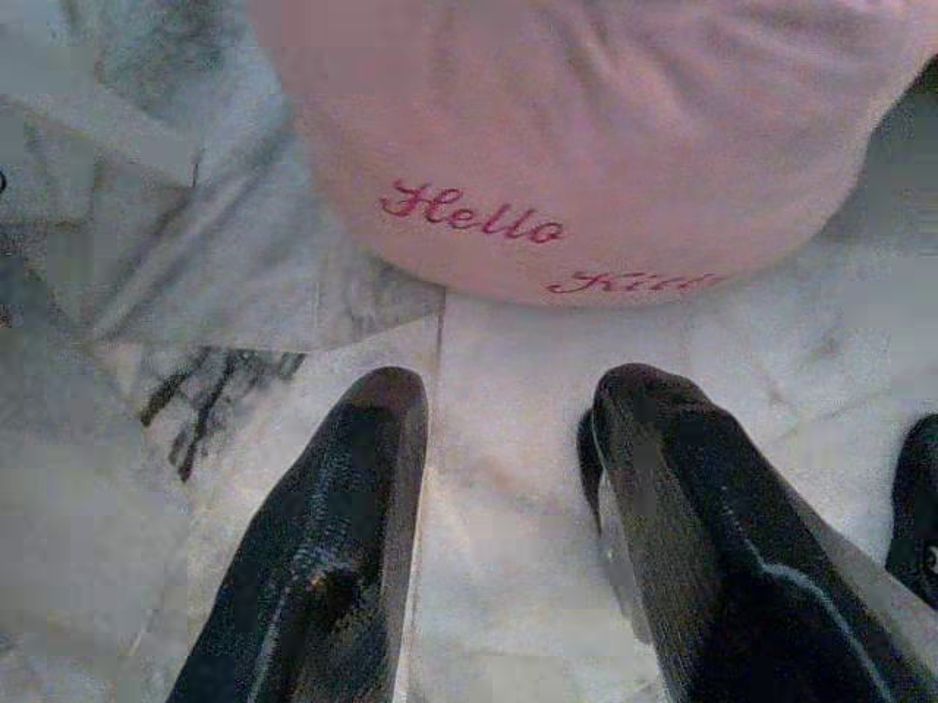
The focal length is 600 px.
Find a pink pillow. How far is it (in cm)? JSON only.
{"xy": [554, 153], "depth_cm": 36.9}
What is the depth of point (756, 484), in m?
0.064
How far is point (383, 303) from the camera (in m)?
0.658
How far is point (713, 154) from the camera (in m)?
0.350
